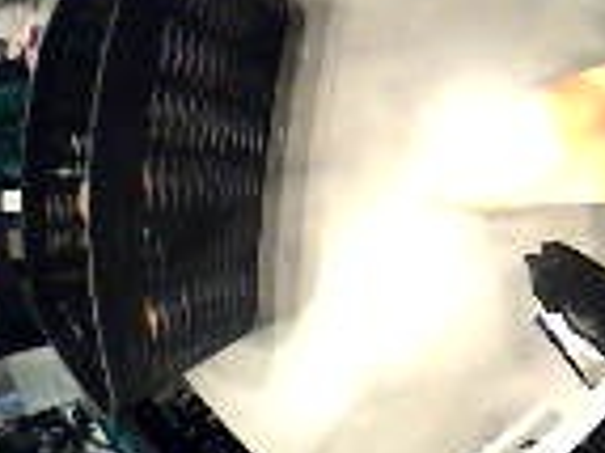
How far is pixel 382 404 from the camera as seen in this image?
0.208 m

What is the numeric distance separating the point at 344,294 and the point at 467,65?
6.85 inches

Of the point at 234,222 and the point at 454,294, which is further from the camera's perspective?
the point at 234,222

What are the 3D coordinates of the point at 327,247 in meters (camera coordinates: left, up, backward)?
(-0.018, -0.015, -0.231)

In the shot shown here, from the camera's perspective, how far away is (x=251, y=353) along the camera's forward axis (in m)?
0.288

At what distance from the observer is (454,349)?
176 mm

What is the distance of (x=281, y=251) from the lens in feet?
0.847

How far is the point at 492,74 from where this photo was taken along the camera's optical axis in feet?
0.519

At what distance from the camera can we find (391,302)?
0.203 metres

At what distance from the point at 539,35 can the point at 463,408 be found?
0.244m

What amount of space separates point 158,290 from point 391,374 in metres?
0.166

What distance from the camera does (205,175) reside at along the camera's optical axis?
216 millimetres

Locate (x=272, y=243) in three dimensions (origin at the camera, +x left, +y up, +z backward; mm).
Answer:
(25, -14, -263)

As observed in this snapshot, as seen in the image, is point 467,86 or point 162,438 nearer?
point 467,86

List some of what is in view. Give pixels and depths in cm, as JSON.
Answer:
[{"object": "black container", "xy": [154, 158], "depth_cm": 18.1}, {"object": "carrot toy", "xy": [598, 137], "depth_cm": 8.8}]

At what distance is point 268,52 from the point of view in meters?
0.241

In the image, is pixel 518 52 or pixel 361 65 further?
pixel 361 65

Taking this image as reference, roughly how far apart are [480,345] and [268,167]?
8.13 inches
